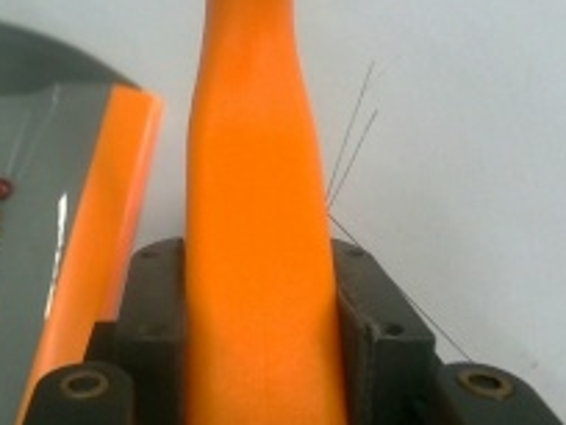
What is the depth value of the point at (489,226)?
Answer:
Approx. 0.187 m.
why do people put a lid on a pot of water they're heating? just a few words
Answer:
so it boils faster
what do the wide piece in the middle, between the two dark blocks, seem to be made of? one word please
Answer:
plastic
Tell me how far into the scene the spot located at (259,268) sits, measured from the camera.
Answer:
Approx. 0.089 m.
Length of the straight line joining the spot located at (259,268) and the point at (364,162)?
Answer:
Approx. 0.111 m.
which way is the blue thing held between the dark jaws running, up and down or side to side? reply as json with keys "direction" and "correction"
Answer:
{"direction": "up and down", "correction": "the thing between the jaws is orange, not blue"}
Need depth of the point at (387,93) from the camera.
Answer:
Approx. 0.209 m.
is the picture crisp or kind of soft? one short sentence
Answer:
it's a bit soft and low-res, with fine detail smeared.
